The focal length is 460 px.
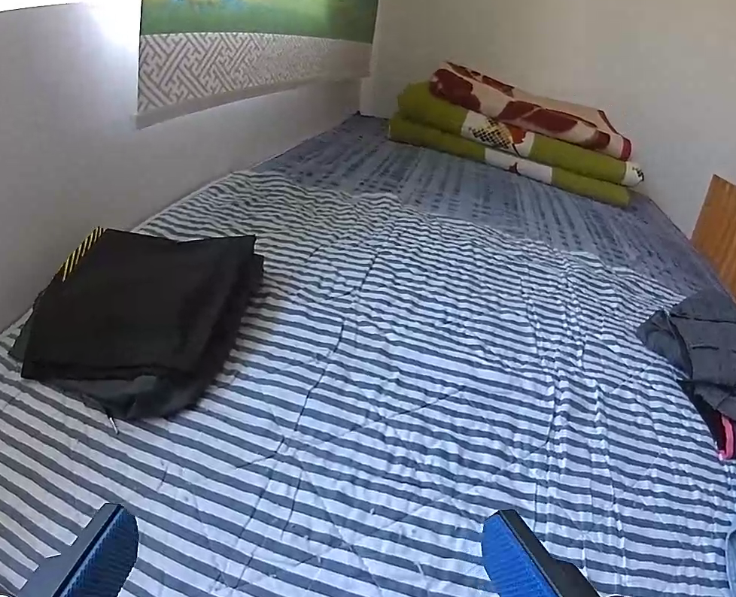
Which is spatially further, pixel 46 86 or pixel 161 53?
pixel 161 53

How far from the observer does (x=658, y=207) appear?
5.944 feet

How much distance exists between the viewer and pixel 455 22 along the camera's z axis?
1800mm

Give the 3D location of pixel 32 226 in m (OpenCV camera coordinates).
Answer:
(-0.502, -0.132, 0.567)

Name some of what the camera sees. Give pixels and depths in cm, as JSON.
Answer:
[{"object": "bed", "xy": [384, 392], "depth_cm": 53.0}]

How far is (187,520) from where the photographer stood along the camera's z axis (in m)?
0.35

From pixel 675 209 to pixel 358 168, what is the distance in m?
1.49

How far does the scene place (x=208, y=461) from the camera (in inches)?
16.31

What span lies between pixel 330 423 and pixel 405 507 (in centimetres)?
12.6

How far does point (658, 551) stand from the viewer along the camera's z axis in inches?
14.57

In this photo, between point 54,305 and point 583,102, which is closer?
point 54,305

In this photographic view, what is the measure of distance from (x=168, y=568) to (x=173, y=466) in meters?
0.11

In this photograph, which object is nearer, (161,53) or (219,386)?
(219,386)

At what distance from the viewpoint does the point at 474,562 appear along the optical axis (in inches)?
13.98

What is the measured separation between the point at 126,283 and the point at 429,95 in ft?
5.04

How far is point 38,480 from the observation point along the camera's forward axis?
1.148ft

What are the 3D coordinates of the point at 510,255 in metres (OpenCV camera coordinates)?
(0.294, -0.095, 0.923)

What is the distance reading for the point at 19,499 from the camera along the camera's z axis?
32.6 centimetres
